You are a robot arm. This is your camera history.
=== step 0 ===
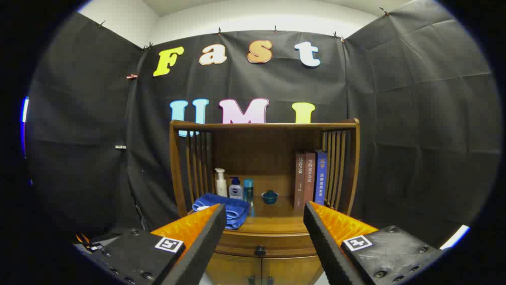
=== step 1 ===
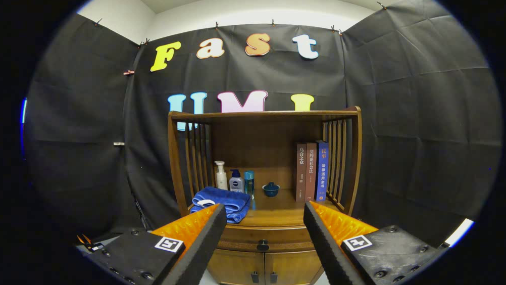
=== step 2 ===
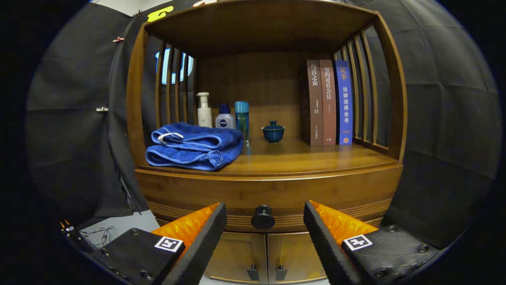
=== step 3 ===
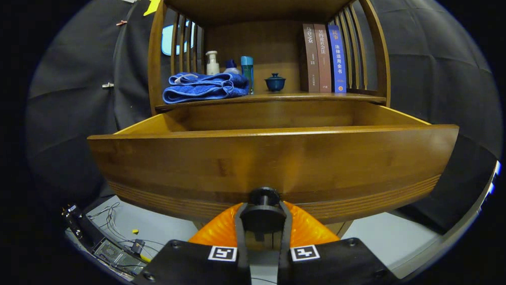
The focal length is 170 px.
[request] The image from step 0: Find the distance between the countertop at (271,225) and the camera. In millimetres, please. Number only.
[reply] 499
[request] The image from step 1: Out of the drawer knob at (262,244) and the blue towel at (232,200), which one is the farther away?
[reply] blue towel
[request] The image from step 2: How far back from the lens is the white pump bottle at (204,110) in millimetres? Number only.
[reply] 471
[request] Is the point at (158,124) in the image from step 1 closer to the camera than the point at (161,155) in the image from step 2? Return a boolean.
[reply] false
